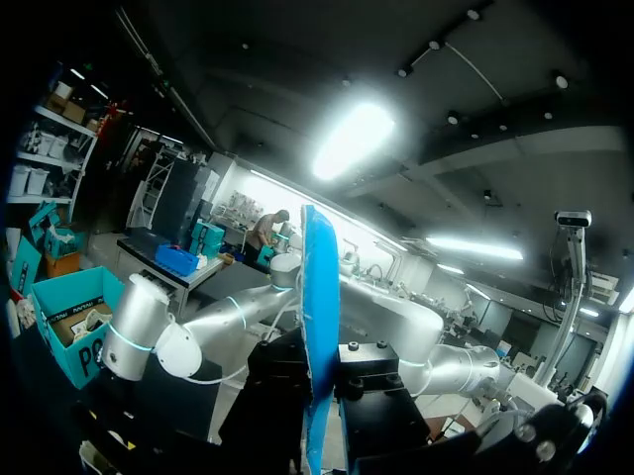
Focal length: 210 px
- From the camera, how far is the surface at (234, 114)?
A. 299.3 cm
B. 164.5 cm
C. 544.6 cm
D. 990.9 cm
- A. 299.3 cm
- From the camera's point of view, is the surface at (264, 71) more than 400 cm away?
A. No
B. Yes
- A. No
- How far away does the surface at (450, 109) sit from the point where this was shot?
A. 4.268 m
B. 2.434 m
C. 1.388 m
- C. 1.388 m
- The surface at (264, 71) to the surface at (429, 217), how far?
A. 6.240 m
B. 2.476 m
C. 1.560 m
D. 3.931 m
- D. 3.931 m
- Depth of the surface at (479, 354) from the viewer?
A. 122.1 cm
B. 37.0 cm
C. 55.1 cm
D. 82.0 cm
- B. 37.0 cm
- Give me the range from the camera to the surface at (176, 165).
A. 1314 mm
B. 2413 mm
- A. 1314 mm
